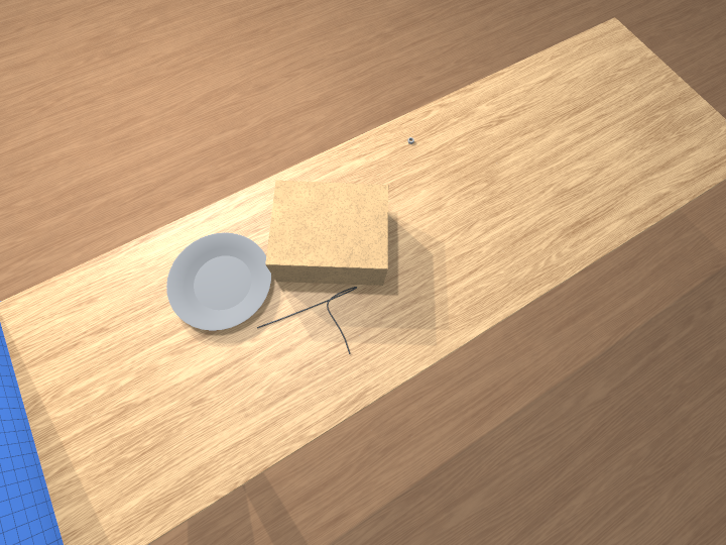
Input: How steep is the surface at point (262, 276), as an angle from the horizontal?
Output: 27 deg
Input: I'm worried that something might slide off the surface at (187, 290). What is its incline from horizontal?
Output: 24 deg
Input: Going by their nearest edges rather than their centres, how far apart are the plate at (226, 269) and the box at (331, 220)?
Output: 0.006 m
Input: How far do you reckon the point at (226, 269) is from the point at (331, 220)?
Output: 0.238 m
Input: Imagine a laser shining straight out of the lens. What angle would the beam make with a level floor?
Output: 71 deg
